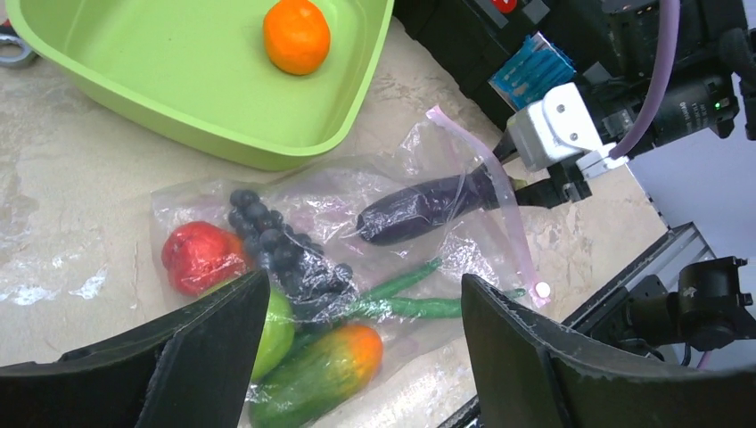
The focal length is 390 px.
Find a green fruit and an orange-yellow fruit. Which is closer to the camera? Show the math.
Green fruit: at (276, 339), depth ≈ 27.9 cm
Orange-yellow fruit: at (295, 26), depth ≈ 41.4 cm
Depths: 27.9 < 41.4
Closer: green fruit
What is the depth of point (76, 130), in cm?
33.7
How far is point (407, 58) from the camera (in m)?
0.554
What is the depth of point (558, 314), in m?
0.491
